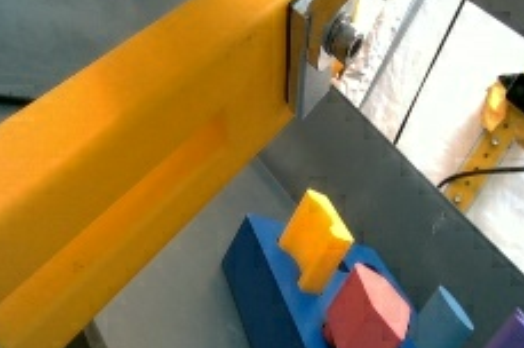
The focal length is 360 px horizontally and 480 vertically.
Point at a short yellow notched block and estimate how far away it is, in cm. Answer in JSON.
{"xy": [316, 236], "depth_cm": 33.2}
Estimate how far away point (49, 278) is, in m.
0.095
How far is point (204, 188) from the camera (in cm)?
12.4
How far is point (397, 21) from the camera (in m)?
0.577
